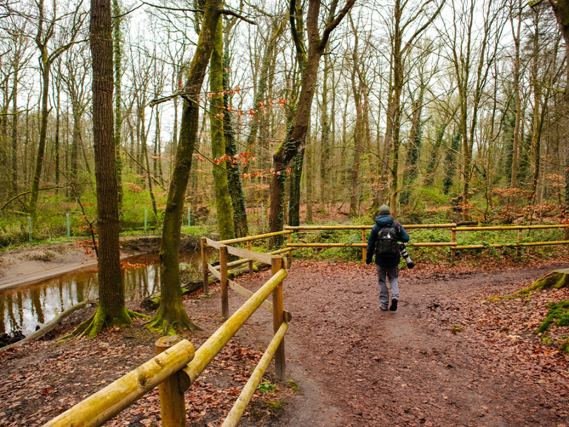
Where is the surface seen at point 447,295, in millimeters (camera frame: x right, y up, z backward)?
(3661, -1827, -7148)

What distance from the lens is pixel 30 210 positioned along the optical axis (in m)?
16.2

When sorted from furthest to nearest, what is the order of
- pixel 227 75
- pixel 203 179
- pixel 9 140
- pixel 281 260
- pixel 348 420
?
pixel 203 179, pixel 9 140, pixel 227 75, pixel 281 260, pixel 348 420

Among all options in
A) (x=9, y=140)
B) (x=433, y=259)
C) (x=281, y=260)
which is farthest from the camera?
(x=9, y=140)

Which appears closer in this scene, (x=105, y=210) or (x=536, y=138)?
(x=105, y=210)

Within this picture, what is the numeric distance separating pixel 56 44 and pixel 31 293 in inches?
448

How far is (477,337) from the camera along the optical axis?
4926 mm

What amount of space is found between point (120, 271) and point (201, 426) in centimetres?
379

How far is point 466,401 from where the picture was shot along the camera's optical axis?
344 centimetres

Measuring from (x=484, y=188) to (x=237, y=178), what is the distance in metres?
11.1

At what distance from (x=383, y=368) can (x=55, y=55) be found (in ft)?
46.0

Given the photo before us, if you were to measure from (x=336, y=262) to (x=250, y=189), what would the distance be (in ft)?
53.9

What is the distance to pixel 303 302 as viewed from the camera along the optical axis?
690 centimetres

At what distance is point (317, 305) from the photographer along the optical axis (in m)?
6.69

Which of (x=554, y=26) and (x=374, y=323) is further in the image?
(x=554, y=26)

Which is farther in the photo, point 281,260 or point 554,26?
point 554,26

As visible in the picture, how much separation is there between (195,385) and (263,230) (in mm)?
12724

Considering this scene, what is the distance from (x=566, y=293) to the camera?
550 centimetres

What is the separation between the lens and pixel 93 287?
41.0ft

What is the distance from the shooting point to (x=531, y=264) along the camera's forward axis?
32.8 feet

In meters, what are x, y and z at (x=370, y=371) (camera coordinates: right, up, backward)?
(1.11, -2.04, -4.14)

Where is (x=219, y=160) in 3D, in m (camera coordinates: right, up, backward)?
(-1.57, 1.27, -7.71)

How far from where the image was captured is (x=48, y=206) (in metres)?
19.4
